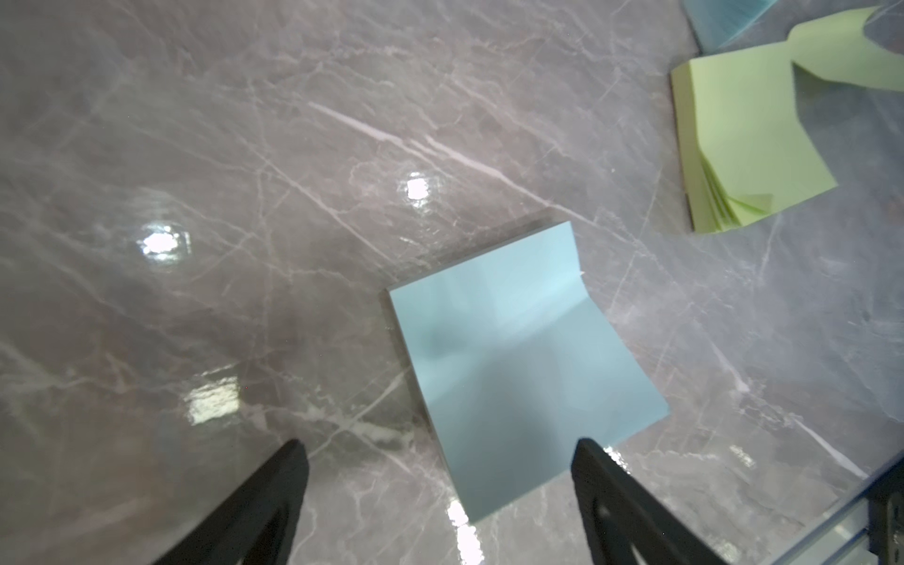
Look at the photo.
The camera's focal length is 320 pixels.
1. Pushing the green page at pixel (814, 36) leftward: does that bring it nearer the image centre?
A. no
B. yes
B
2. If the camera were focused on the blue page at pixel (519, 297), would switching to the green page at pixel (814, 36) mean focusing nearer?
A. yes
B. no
B
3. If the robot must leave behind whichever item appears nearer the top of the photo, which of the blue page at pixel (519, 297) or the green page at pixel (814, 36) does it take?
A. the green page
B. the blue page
B
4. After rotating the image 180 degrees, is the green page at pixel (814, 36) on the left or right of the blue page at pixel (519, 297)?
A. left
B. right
A
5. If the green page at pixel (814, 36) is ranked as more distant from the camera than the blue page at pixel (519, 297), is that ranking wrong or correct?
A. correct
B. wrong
A
